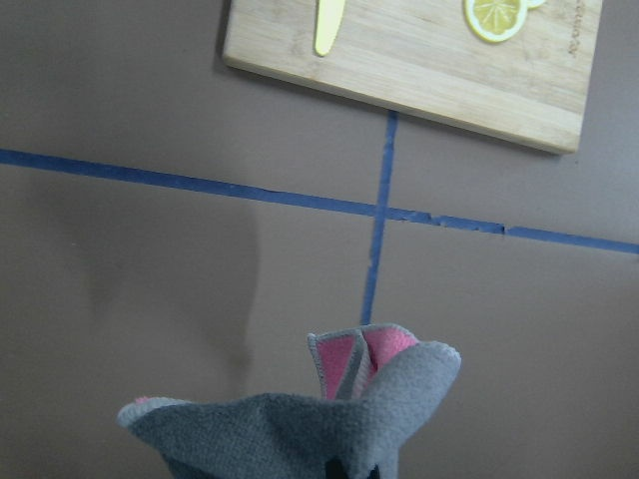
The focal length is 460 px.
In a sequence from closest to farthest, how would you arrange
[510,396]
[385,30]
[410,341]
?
[410,341] → [385,30] → [510,396]

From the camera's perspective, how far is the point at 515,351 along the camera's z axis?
44.7 centimetres

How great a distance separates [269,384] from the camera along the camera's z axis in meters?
0.38

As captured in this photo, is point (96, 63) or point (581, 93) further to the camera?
point (581, 93)

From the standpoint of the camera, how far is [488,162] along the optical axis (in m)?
0.42

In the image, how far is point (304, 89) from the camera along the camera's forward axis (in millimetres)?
370

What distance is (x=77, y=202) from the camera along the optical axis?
12.89 inches

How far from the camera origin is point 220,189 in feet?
1.17

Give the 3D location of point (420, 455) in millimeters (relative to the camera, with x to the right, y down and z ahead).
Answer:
(92, 195, 423)

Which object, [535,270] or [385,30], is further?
[535,270]

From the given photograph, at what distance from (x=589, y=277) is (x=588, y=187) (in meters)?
0.09

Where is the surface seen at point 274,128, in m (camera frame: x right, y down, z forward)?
(-0.036, -0.089, 0.364)

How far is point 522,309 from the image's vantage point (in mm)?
446

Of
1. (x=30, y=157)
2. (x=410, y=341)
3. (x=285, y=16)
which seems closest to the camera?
(x=410, y=341)

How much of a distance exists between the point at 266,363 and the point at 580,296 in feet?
1.06

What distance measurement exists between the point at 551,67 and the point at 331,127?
0.704 feet

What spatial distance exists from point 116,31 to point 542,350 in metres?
0.46

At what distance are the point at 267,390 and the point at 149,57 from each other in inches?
10.62

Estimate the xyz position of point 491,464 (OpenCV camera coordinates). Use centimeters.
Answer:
(16.6, 21.5, 44.8)

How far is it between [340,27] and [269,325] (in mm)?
241

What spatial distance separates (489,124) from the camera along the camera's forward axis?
0.40m

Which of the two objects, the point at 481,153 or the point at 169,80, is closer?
the point at 169,80

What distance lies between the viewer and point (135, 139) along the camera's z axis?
33.6 cm
